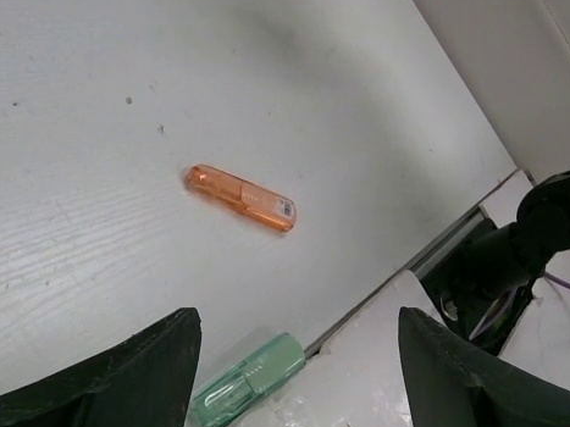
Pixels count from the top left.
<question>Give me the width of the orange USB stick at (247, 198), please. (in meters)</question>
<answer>0.022</answer>
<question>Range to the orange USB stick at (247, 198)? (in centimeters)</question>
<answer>33.5</answer>
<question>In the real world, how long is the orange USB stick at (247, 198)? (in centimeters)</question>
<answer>8.4</answer>
